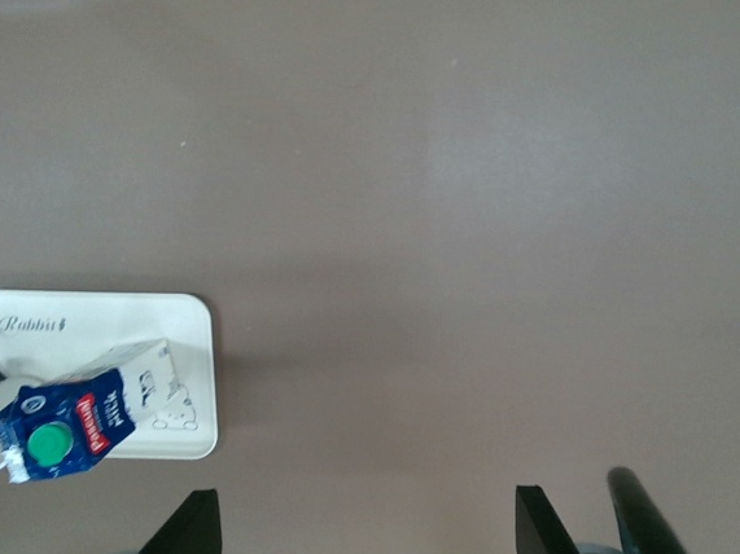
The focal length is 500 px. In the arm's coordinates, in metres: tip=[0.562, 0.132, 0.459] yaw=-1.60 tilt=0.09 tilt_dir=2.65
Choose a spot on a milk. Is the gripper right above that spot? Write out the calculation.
Milk: pixel (78, 422)
Spot straight below the gripper: (403, 288)
Offset right in the picture ≈ -0.298 m
Offset up in the picture ≈ -0.098 m
Picture right, in the arm's axes = (cos(yaw), sin(yaw)) = (cos(-1.60), sin(-1.60)) = (-0.029, -1.000)
Picture up, in the arm's axes = (-sin(yaw), cos(yaw)) = (1.000, -0.029)
Move = offset right · picture right + offset up · picture up = -0.298 · (-0.029, -1.000) + (-0.098) · (1.000, -0.029) = (-0.089, 0.301) m
Goal = tip + move = (0.562, 0.132) + (-0.089, 0.301) = (0.473, 0.433) m
Length of the move = √((-0.089)² + 0.301²) = 0.314 m
Lined up (within 0.02 m)? 0.314 ≥ 0.02, so no
